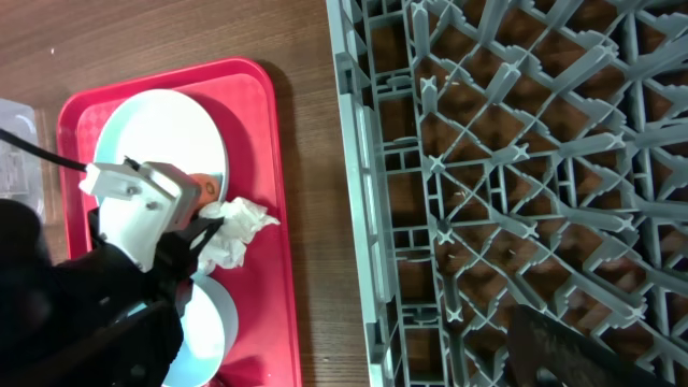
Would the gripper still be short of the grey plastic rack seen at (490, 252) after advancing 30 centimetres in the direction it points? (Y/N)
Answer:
N
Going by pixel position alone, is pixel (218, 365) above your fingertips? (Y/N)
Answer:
N
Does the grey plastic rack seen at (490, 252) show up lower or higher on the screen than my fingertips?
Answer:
higher
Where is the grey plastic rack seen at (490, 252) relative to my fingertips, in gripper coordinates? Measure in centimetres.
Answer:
right: 13.2 centimetres, down: 10.5 centimetres, forward: 18.9 centimetres
